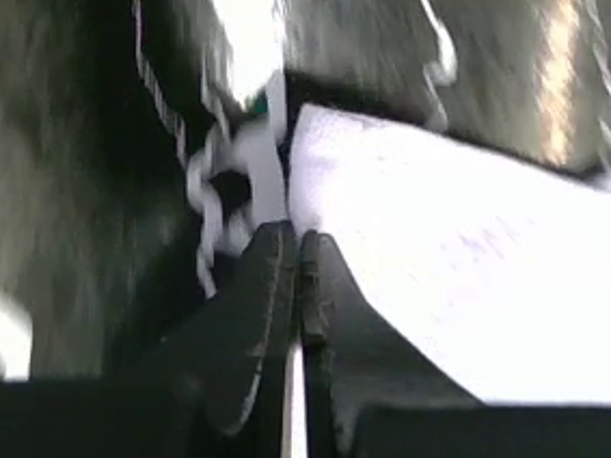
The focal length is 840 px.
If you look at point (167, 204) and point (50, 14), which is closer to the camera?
point (50, 14)

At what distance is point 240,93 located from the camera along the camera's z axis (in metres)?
0.159

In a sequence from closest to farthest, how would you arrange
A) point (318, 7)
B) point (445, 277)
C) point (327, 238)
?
point (327, 238), point (318, 7), point (445, 277)

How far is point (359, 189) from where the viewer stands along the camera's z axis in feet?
0.564

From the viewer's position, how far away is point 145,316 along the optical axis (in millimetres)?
174

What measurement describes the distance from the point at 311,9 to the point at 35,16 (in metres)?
0.050

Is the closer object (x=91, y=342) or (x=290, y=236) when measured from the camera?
(x=290, y=236)

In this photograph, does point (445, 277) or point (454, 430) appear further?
point (445, 277)

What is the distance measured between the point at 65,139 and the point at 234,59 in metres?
0.034

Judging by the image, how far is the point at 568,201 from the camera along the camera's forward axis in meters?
0.185

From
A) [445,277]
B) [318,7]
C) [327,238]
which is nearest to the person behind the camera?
[327,238]

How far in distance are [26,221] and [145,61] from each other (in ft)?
0.124

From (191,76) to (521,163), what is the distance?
74 millimetres

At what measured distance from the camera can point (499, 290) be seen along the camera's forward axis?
7.46 inches

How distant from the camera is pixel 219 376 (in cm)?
8.2

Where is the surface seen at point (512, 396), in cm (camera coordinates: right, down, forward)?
(4.9, 3.9, 20.2)

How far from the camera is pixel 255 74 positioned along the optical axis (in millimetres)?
158

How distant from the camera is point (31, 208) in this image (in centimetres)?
15.9

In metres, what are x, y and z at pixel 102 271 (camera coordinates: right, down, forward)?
(-0.040, 0.008, 0.168)

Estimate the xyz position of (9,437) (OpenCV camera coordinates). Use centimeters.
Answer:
(-1.2, 0.8, 3.4)

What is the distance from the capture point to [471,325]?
0.191 m

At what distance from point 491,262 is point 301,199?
1.82 inches
